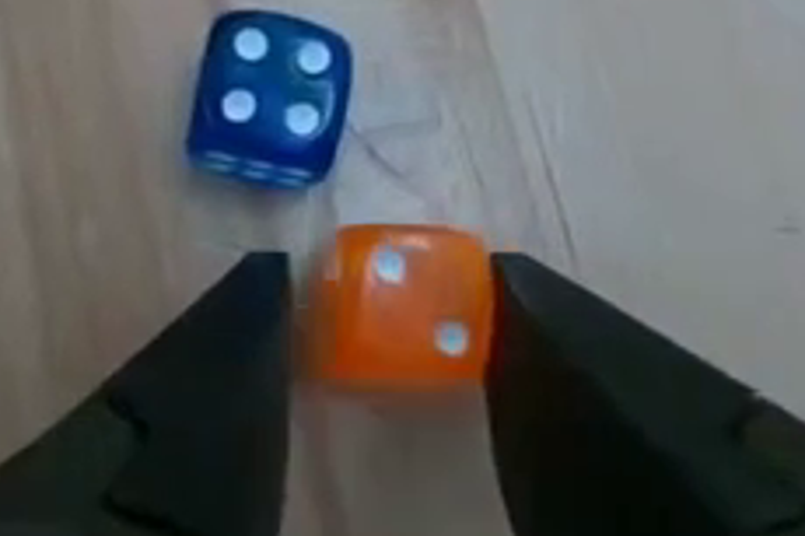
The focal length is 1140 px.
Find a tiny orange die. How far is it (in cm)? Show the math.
Position in the image: (404, 310)
Opposite edges: (397, 225), (397, 394)
Apparent size = 394 - 225 = 169 px
Physical size ≈ 1.5 cm
Depth = focal length × physical size / apparent size = 1140 × 1.5 / 169 = 10.1 cm
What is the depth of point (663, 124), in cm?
12.2
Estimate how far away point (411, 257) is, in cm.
10.4
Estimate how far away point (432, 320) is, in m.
0.103
